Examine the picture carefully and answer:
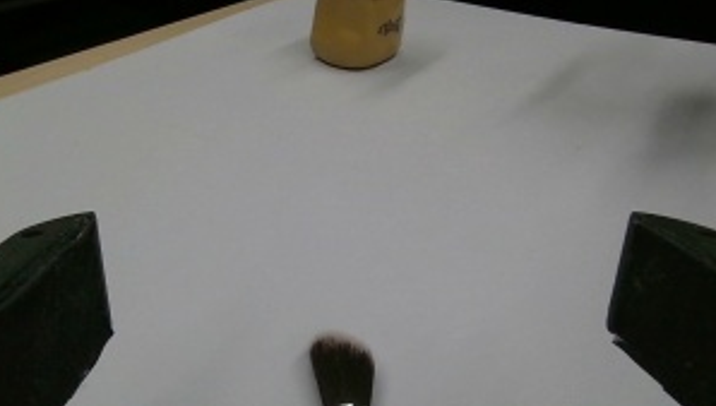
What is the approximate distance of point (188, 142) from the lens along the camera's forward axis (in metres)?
0.343

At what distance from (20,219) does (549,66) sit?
43.4 cm

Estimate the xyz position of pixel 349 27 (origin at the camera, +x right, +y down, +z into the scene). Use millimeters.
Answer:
(-8, -144, 436)

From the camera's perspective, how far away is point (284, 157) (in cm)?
33.3

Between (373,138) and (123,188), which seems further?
(373,138)

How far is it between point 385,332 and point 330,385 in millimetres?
40

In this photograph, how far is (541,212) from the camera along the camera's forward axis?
298 mm

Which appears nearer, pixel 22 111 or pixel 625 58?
pixel 22 111

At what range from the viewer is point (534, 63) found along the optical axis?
0.492 meters

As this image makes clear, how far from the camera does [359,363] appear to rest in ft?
0.641

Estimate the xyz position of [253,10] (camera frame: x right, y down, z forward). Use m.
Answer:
(-0.118, -0.216, 0.591)

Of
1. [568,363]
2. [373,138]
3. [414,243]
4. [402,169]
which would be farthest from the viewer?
[373,138]

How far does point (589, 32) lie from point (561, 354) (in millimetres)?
462

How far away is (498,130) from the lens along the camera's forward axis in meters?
0.376

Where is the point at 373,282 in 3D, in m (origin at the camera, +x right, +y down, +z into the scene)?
(0.007, 0.037, 0.244)

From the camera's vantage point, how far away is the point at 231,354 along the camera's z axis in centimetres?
20.4

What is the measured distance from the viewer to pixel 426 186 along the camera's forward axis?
0.314 meters

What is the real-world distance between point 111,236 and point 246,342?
4.02 inches

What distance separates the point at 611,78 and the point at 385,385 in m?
0.385

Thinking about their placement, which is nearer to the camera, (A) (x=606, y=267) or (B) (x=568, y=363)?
(B) (x=568, y=363)

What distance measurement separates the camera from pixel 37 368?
0.068m

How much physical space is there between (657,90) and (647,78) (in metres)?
0.028

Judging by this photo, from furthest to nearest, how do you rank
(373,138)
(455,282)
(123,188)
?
(373,138), (123,188), (455,282)
